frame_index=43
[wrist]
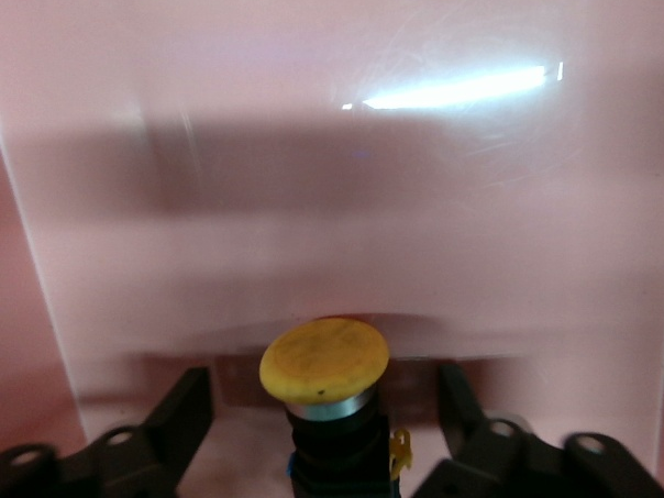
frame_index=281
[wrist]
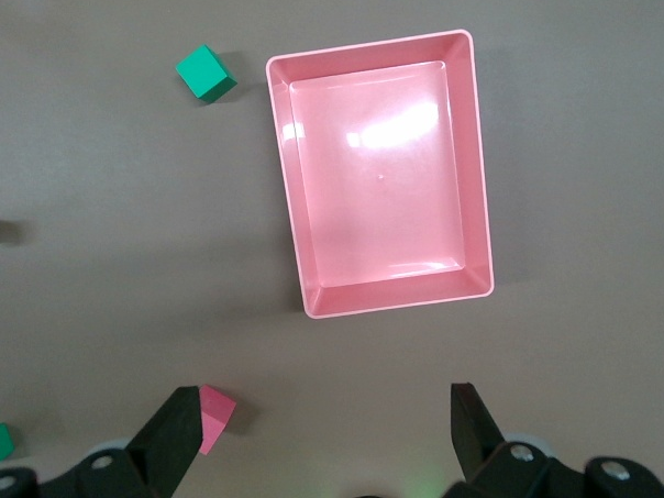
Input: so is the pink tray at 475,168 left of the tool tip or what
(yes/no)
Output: No
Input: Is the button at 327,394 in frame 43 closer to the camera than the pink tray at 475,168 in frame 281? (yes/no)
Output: Yes
